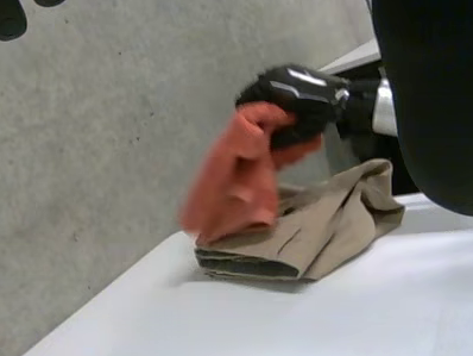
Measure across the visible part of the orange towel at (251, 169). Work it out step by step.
Actual span: about 20.2 cm
Endpoints: (208, 242), (285, 114)
Apparent span = sqrt((285 - 208)^2 + (242 - 114)^2) = 149 px
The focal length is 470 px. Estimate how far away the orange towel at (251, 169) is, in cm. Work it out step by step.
Depth = focal length * actual span / apparent span = 470 * 20.2 / 149 = 63.7 cm
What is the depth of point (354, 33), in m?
2.257
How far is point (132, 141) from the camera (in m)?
0.937
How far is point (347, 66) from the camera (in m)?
1.697
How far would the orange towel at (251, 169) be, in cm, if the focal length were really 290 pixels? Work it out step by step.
Depth = focal length * actual span / apparent span = 290 * 20.2 / 149 = 39.3 cm
